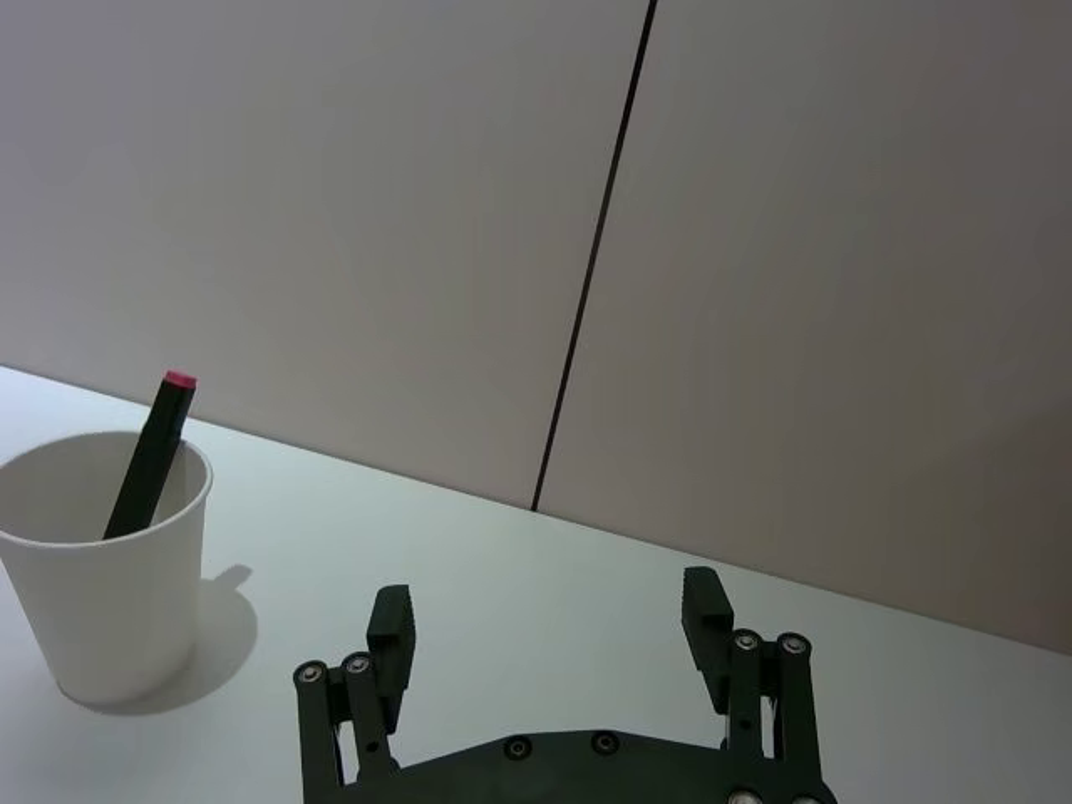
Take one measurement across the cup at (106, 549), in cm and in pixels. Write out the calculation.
Physical size ≈ 13.6 cm
Opposite edges: (106, 432), (106, 704)
Size in the image = 704 - 432 = 272 px
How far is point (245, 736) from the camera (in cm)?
33.5
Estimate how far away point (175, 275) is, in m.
0.494
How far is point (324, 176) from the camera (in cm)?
43.4
